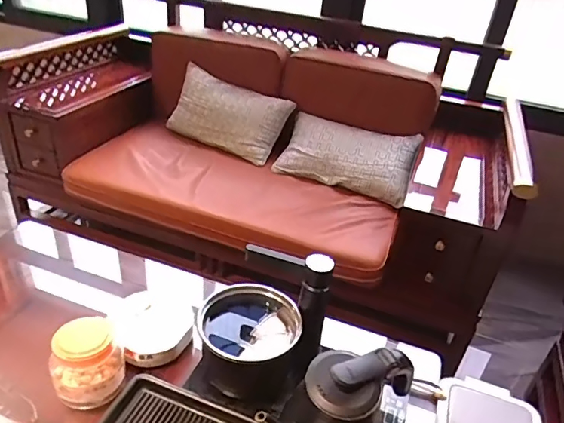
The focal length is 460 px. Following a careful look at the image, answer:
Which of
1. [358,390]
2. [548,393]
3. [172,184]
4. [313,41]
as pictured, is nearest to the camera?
[358,390]

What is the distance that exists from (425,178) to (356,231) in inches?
22.13

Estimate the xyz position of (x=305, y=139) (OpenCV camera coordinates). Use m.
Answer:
(0.085, -0.260, 1.682)

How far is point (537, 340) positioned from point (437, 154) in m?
0.735

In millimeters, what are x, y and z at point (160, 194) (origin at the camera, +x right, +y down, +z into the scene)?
(-411, -56, 1572)

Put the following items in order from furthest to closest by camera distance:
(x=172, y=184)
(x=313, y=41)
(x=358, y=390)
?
(x=313, y=41), (x=172, y=184), (x=358, y=390)

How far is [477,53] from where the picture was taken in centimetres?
161.5

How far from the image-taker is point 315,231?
1.489 m

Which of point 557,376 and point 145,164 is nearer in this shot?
point 557,376

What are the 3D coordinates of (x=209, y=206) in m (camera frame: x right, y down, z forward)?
(-0.242, -0.015, 1.541)

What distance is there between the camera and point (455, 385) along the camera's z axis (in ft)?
3.261

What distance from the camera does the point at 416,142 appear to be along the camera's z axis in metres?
1.637

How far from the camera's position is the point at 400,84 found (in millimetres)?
1638

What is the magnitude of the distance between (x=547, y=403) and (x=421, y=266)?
0.502 meters

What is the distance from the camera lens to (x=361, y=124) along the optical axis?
1.814m

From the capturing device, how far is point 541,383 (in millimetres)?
1301

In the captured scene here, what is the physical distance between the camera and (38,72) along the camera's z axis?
165.1 cm

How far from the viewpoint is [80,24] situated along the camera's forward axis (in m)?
2.434

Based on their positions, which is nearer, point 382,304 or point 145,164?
point 382,304

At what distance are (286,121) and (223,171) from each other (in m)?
0.293

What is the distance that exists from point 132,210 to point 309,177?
1.976 feet

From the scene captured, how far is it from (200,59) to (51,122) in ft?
1.931

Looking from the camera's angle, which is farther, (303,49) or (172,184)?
(303,49)
